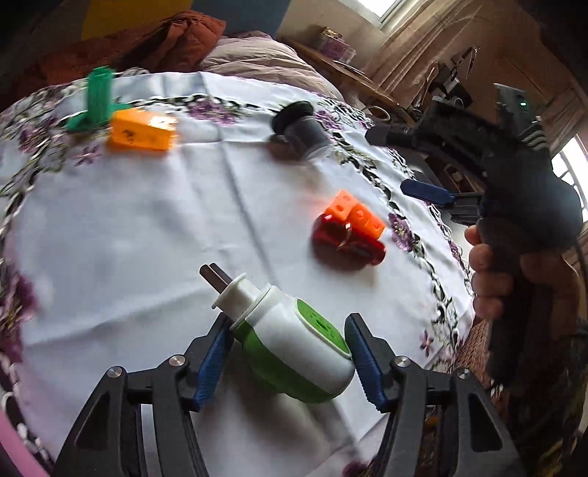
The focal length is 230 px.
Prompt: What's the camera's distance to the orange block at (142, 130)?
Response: 139 millimetres or so.

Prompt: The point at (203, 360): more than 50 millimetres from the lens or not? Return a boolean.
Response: true

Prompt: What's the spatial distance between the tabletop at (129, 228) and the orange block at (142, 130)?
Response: About 91 millimetres, straight-line.

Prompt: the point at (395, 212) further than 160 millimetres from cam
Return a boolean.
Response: true

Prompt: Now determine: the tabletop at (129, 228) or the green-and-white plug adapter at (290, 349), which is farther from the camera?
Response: The tabletop is farther.

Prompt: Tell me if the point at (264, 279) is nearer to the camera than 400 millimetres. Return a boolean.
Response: true

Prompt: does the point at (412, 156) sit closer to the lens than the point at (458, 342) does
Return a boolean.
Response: false

